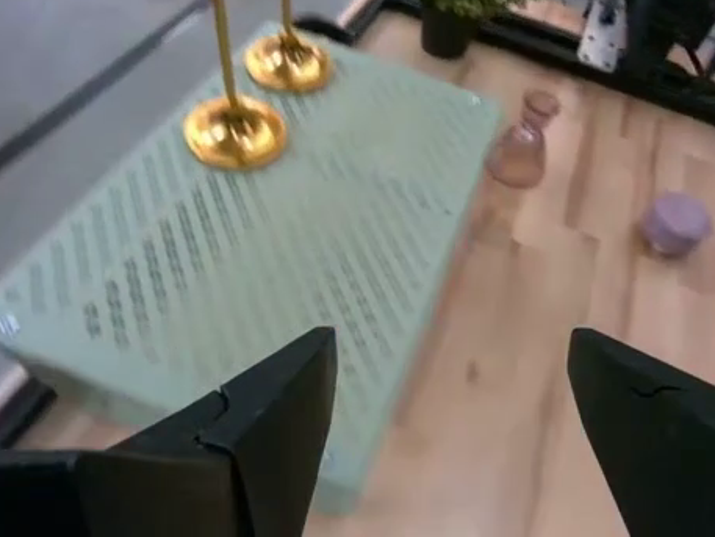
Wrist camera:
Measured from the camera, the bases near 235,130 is 34 cm away.
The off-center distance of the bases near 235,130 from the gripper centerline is 13 cm left.
